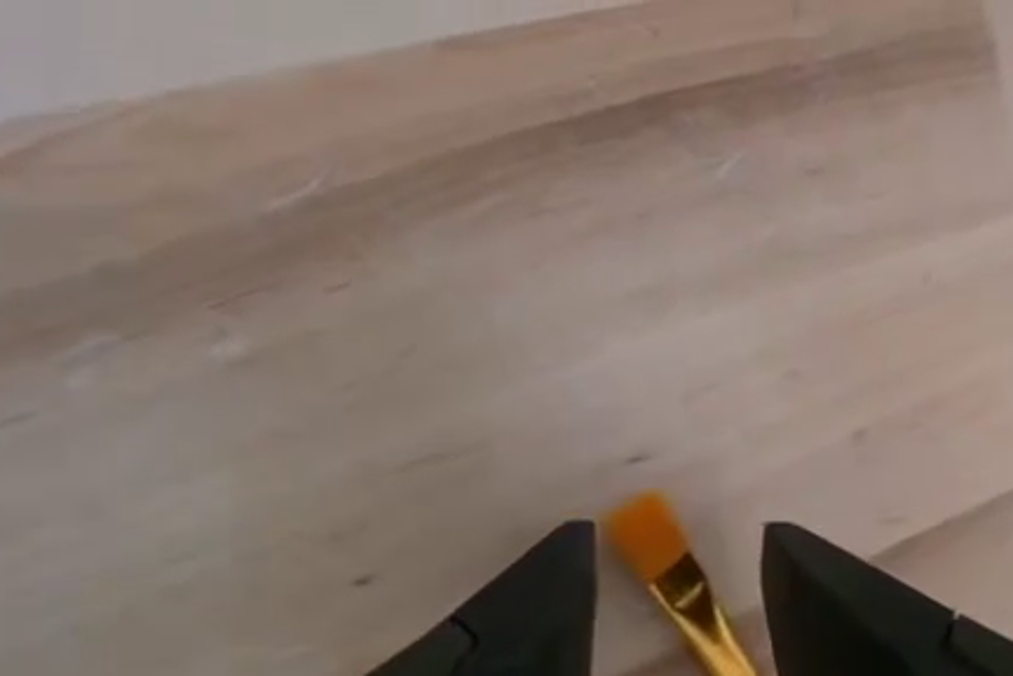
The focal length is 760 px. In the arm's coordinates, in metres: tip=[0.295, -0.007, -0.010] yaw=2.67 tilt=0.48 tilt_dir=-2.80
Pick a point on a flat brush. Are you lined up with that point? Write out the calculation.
Flat brush: pixel (697, 616)
Spot straight below the gripper: (681, 561)
Offset right in the image ≈ 0.002 m
Offset up in the image ≈ -0.008 m
Image right, in the arm's axes = (cos(yaw), sin(yaw)) = (cos(2.67), sin(2.67)) = (-0.891, 0.454)
Image up, in the arm's axes = (-sin(yaw), cos(yaw)) = (-0.454, -0.891)
Move = offset right * image right + offset up * image up = 0.002 * (-0.891, 0.454) + (-0.008) * (-0.454, -0.891) = (0.002, 0.008) m
Target = tip + move = (0.295, -0.007) + (0.002, 0.008) = (0.297, 0.001) m
Length of the move = sqrt(0.002^2 + 0.008^2) = 0.008 m
Lined up (within 0.02 m)? 0.008 < 0.02, so yes
